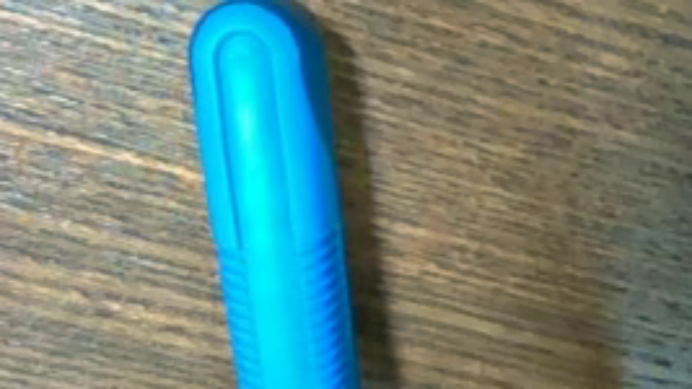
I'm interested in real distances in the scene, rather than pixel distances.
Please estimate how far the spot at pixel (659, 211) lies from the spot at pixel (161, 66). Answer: 0.050 m.
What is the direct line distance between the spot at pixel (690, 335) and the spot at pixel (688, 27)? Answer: 0.033 m.
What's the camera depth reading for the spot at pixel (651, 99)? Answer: 0.078 m.
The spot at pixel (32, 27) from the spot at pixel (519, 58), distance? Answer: 0.044 m.
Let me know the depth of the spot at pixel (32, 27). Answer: 0.082 m.
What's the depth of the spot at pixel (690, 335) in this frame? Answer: 0.086 m.
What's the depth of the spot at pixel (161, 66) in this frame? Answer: 0.082 m.
